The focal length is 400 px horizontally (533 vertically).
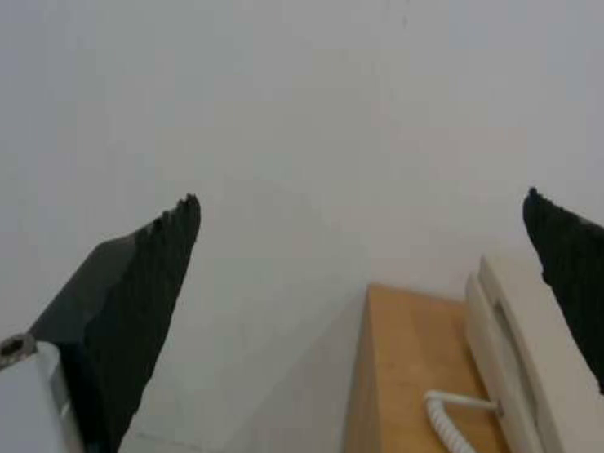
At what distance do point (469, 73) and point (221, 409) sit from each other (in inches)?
17.67

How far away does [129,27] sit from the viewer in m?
0.43

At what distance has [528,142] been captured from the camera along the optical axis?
1.349 ft

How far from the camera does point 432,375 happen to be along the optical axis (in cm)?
35.2

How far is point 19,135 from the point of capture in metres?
0.48

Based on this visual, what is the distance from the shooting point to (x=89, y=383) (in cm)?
7.5

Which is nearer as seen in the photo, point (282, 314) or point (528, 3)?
point (528, 3)

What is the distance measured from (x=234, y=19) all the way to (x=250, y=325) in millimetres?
275

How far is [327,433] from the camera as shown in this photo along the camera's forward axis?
0.55m

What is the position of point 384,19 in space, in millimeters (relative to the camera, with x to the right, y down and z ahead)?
(85, -158, 396)

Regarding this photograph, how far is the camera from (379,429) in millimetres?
299

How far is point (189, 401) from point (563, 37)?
55.8cm

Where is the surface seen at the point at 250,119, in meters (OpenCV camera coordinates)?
(-0.055, -0.089, 0.443)

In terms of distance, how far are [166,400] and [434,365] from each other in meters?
0.38

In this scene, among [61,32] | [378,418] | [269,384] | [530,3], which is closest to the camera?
[378,418]

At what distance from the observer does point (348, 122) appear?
43.0 centimetres

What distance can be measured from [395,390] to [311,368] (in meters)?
0.21

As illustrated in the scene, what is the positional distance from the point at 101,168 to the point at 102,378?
454mm

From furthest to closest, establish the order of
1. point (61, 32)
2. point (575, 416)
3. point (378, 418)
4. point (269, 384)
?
point (269, 384)
point (61, 32)
point (378, 418)
point (575, 416)

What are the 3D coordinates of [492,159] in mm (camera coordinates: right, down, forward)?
(209, -55, 421)

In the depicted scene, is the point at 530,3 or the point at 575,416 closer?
the point at 575,416

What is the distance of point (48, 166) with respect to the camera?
489 millimetres

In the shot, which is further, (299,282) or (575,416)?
(299,282)
